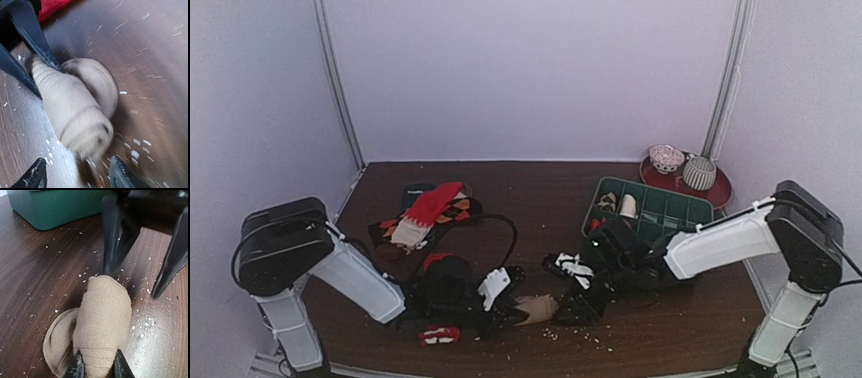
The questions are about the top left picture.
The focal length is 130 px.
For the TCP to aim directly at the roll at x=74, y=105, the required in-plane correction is 0.003 meters to the left and 0.043 meters up.
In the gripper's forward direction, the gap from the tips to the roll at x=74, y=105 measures 0.016 meters.
